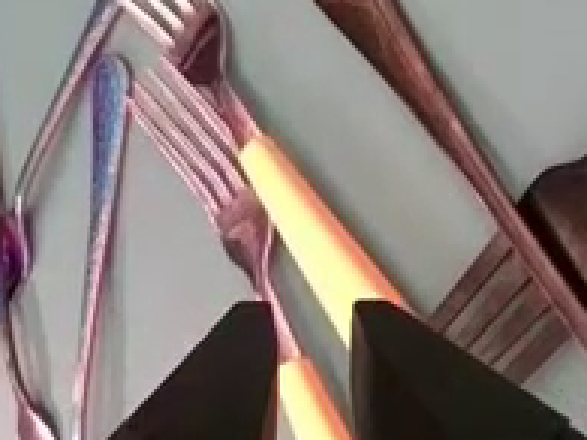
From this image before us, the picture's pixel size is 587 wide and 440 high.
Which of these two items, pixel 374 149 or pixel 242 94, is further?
pixel 242 94

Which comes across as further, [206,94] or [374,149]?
[206,94]

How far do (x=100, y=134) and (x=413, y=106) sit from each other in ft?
0.411

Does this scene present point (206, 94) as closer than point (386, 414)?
No

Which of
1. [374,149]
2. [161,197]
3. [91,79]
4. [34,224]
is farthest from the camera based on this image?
[34,224]

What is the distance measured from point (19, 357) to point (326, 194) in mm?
165

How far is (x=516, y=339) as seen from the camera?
0.210 metres

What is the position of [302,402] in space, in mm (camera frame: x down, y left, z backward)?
(46, -2, -250)

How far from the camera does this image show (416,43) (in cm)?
22.8

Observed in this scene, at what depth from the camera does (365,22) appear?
0.238 meters

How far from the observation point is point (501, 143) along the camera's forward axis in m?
0.215

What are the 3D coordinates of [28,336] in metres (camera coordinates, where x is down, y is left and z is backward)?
(0.042, 0.097, -0.352)

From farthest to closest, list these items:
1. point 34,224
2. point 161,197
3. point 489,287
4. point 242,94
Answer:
point 34,224 > point 161,197 > point 242,94 > point 489,287

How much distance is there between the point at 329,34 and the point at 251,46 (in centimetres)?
2.9

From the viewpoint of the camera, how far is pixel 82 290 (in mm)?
328

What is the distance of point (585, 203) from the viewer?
0.200 meters

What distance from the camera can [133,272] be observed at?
307 millimetres

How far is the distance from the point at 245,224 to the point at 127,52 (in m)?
0.076

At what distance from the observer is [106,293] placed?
318 mm

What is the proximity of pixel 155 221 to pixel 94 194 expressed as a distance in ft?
0.104

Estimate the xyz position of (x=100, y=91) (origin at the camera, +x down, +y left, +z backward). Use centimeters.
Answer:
(-4.2, 6.3, -31.4)

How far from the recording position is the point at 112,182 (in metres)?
0.311

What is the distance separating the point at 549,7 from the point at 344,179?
66mm
